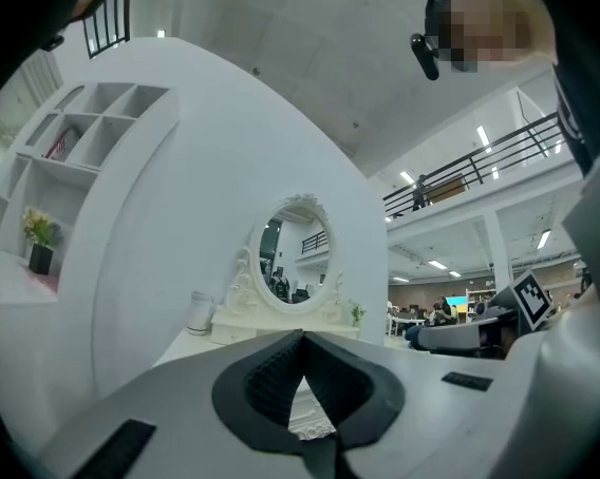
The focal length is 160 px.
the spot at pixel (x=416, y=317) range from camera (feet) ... 16.8
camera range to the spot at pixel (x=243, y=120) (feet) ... 3.4
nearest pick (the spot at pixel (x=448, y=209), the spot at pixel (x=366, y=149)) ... spot at pixel (x=448, y=209)
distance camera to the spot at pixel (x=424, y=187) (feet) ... 11.0
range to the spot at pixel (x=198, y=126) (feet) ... 2.8
